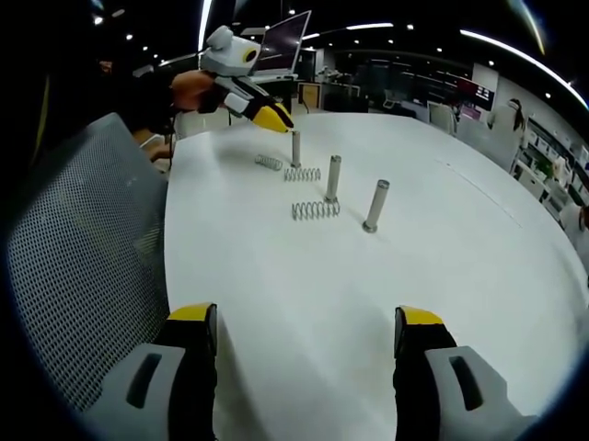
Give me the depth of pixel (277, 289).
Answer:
15.0 cm.
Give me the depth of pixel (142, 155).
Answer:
23.1 cm.
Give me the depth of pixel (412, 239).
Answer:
19.2 cm.
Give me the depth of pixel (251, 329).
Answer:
12.4 cm.
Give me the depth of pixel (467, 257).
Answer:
17.0 cm.
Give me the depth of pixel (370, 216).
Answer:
19.2 cm.
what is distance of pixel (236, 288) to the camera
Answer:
14.9 cm.
